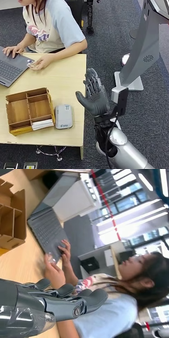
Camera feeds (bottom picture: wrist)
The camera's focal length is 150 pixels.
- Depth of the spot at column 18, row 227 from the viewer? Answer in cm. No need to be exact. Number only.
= 39
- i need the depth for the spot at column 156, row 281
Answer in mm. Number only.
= 707
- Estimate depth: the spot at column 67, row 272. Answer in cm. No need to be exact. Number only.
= 79
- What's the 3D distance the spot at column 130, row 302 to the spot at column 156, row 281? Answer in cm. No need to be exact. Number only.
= 15
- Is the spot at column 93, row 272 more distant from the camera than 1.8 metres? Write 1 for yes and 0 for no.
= 1
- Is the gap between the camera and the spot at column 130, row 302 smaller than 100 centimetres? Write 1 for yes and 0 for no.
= 1
